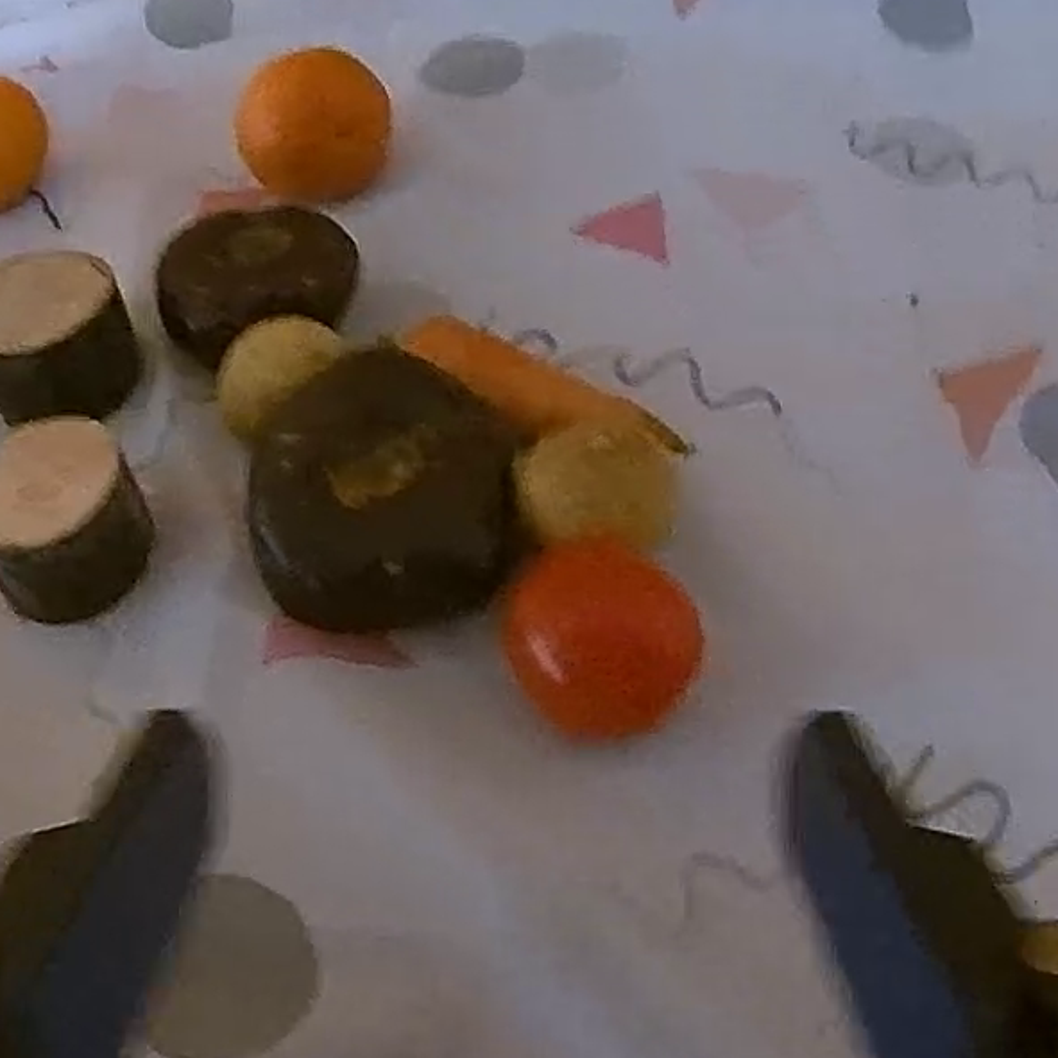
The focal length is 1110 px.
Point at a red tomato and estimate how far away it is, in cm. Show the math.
Pixel: (604, 639)
Edges: (528, 567), (671, 710)
Apparent span = √((671 − 528)² + (710 − 567)²) = 202 px
Actual span ≈ 3.0 cm
Depth = focal length × actual span ÷ apparent span = 1110 × 3.0 ÷ 202 = 16.5 cm
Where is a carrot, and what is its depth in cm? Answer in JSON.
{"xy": [543, 398], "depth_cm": 20.2}
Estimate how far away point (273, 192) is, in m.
0.267
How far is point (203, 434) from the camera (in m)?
0.217
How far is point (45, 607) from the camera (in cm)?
18.4
